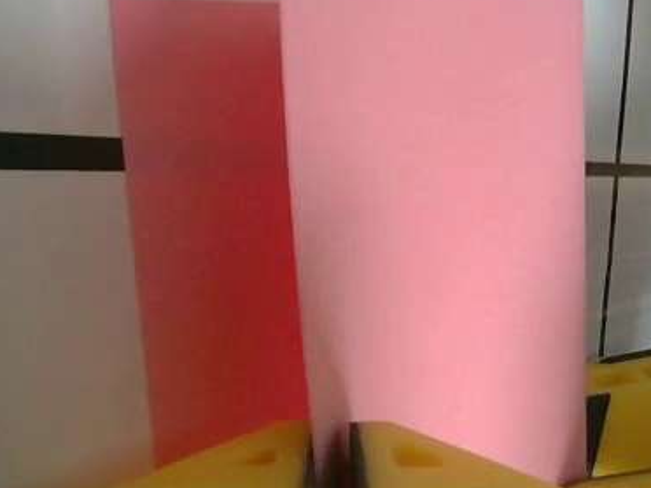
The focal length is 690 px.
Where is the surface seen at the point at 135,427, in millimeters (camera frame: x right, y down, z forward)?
(-24, 23, 89)

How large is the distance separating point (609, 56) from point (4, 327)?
0.169 metres

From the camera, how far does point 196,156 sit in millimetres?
90

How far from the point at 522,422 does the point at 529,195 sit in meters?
0.040

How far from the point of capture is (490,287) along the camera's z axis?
0.374 ft

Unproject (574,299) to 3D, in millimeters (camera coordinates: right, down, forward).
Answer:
(46, 10, 129)

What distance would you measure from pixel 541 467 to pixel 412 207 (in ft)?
0.194

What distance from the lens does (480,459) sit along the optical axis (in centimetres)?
8.0

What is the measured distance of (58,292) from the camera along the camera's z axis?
3.09 inches

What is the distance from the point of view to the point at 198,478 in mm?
76

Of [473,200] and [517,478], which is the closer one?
[517,478]

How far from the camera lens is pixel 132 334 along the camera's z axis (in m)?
0.087

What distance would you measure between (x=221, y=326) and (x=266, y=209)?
0.058ft

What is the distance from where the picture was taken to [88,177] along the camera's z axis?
0.079 metres

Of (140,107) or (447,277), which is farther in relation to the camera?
(447,277)

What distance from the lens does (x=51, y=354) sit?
7.9cm

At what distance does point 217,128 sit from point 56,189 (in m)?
0.024

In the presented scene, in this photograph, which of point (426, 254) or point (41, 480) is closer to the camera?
point (41, 480)

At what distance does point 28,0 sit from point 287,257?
0.050 meters

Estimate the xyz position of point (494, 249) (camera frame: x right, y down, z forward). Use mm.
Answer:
(28, 1, 114)

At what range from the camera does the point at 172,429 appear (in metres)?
0.093
